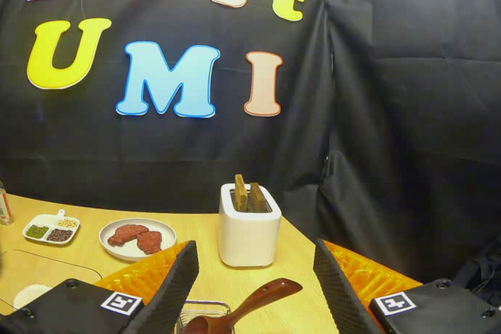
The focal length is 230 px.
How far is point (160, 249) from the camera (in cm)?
46.6
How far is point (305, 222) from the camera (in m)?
0.926
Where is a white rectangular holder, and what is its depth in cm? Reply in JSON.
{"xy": [247, 230], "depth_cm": 43.1}
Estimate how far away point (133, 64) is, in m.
0.691
